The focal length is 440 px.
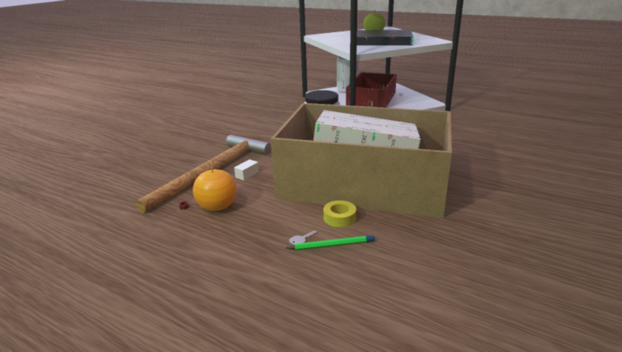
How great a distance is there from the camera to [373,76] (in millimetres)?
1326

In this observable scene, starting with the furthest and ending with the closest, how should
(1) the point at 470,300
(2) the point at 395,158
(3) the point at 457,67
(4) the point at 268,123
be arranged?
(3) the point at 457,67, (4) the point at 268,123, (2) the point at 395,158, (1) the point at 470,300

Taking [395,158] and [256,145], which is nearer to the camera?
[395,158]

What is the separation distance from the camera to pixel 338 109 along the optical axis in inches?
35.79

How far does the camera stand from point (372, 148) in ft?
2.352

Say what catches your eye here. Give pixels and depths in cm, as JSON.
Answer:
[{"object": "hammer", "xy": [191, 175], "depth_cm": 86.0}, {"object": "pencil", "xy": [332, 243], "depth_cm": 67.4}, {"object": "box", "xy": [385, 37], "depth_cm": 111.5}]

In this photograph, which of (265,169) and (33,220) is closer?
(33,220)

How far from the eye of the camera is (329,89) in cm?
138.3

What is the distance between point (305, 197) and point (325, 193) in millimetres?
39

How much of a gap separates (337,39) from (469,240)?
732mm

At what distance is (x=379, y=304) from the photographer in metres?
0.565

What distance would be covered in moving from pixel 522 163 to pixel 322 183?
0.443 m

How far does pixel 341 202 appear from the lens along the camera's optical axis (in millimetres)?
759

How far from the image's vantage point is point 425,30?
2378 mm

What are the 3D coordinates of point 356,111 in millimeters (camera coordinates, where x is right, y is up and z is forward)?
(94, 133, 900)

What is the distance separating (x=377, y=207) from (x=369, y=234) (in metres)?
0.075

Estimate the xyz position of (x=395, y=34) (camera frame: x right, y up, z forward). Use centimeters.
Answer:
(22.0, 36.9, 114.4)

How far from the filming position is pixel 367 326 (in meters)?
0.533
